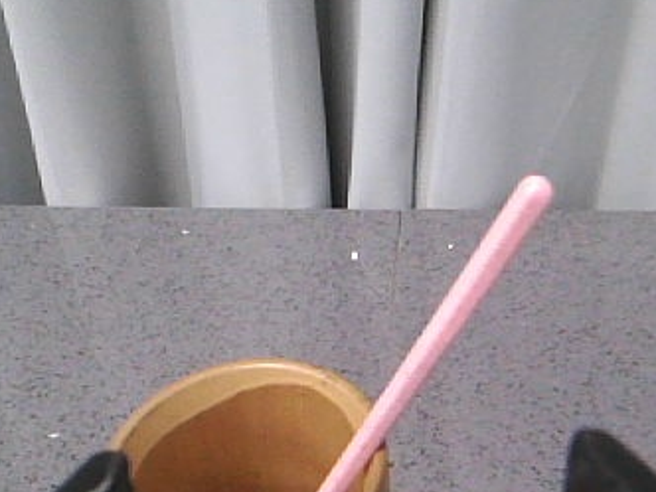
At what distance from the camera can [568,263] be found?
554 millimetres

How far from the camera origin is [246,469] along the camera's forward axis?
1.035ft

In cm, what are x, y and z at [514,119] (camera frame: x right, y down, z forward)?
(11.2, -7.6, 58.4)

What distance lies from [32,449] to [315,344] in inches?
5.77

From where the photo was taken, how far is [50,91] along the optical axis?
0.59 metres

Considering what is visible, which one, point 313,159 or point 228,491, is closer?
point 228,491

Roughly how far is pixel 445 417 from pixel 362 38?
0.22 meters

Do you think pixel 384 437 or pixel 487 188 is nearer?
pixel 384 437

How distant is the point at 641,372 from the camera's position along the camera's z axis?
0.48 metres

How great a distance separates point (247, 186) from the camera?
2.044 ft

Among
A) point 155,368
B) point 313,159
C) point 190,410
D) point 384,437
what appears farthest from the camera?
point 313,159

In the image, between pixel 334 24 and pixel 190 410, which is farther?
pixel 334 24

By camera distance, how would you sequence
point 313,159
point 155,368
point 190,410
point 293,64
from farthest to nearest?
point 313,159
point 293,64
point 155,368
point 190,410

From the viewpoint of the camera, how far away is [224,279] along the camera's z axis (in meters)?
0.56

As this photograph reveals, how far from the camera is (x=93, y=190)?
2.078ft

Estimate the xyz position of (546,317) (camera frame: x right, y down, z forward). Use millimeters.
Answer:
(116, 38, 517)

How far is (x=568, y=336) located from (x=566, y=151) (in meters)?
0.16

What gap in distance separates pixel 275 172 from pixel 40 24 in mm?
161

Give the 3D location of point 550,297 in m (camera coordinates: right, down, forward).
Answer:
(0.121, 0.028, 0.529)

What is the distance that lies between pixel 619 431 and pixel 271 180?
0.27m

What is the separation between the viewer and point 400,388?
0.838ft

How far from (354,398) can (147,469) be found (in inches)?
2.51

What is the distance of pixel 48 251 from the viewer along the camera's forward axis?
592mm
